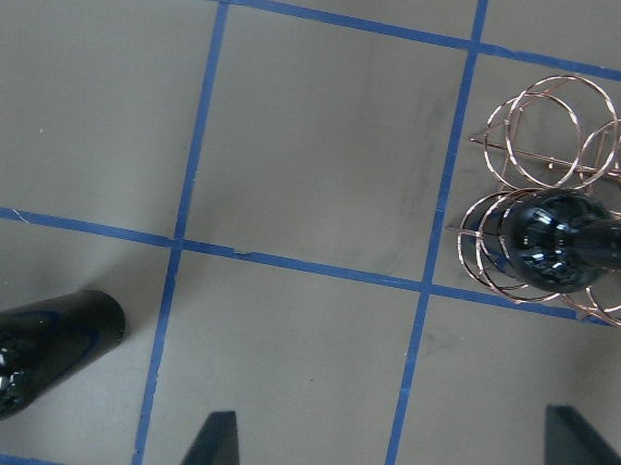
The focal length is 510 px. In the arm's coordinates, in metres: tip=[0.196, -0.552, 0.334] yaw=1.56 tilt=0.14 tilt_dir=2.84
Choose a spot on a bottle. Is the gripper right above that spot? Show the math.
Bottle: pixel (51, 337)
Going straight down, the gripper lands at: (350, 301)
Error right in the image ≈ -0.222 m
Error up in the image ≈ -0.007 m
Image right, in the arm's axes = (cos(yaw), sin(yaw)) = (cos(1.56), sin(1.56)) = (0.011, 1.000)
Image up, in the arm's axes = (-sin(yaw), cos(yaw)) = (-1.000, 0.011)
Move = error right × image right + error up × image up = -0.222 × (0.011, 1.000) + (-0.007) × (-1.000, 0.011) = (0.005, -0.222) m
New position = tip + move = (0.196, -0.552) + (0.005, -0.222) = (0.201, -0.774) m
Distance to move = √(0.005² + (-0.222)²) = 0.222 m
Lined up (within 0.02 m)? 0.222 ≥ 0.02, so no
